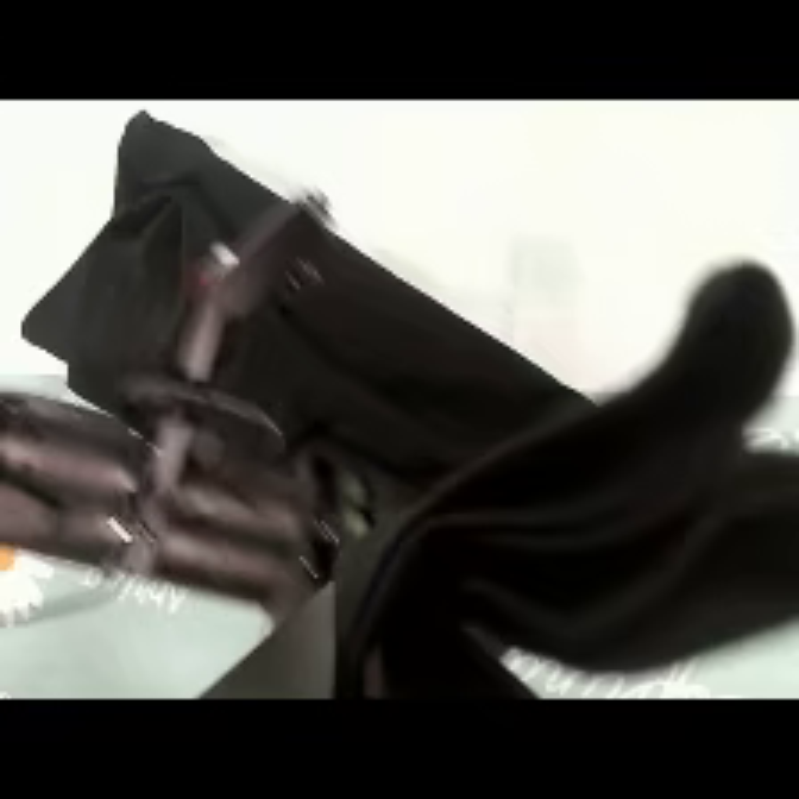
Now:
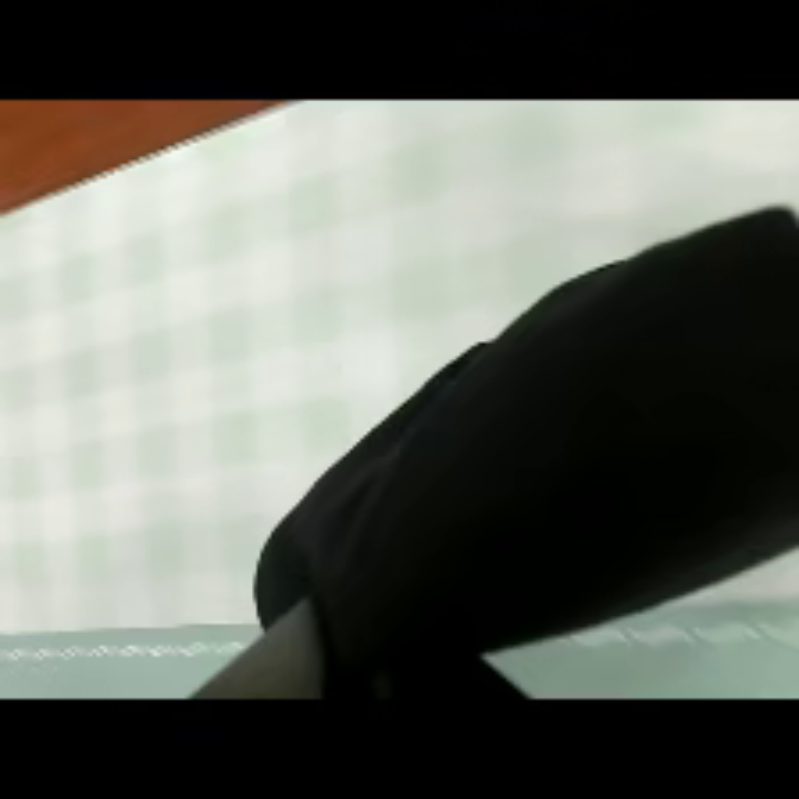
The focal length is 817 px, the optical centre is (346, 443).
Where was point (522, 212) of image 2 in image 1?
out of view
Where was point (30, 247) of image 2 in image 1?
out of view
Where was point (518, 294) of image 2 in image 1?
out of view
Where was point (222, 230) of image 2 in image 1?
out of view
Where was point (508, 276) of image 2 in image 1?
out of view
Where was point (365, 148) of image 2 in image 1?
out of view
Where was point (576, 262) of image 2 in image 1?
out of view
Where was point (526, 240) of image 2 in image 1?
out of view
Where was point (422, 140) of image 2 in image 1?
out of view
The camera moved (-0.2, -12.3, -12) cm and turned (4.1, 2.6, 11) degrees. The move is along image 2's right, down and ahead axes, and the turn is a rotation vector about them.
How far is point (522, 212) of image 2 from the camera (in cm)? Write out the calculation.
In image 1: out of view, so can't triangulate
Depth by eye ≈ 51.5 cm
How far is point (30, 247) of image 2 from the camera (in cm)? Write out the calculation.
In image 1: out of view, so can't triangulate
Depth by eye ≈ 72.8 cm
